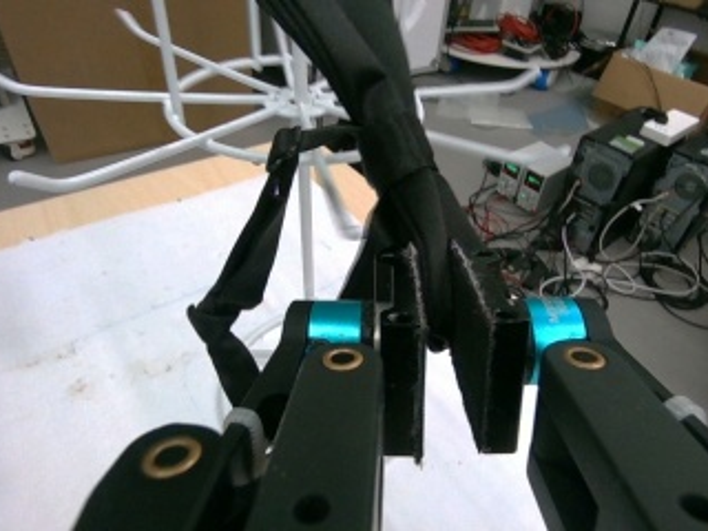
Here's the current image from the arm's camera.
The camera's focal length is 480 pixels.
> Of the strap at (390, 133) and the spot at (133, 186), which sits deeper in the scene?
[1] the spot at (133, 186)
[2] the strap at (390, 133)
[1]
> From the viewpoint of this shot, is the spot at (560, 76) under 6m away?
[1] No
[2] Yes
[2]
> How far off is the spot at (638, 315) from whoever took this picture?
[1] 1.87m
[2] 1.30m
[2]
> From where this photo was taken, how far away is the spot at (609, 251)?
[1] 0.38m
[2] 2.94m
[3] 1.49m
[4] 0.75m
[3]
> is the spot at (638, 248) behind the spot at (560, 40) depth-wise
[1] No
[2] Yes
[1]
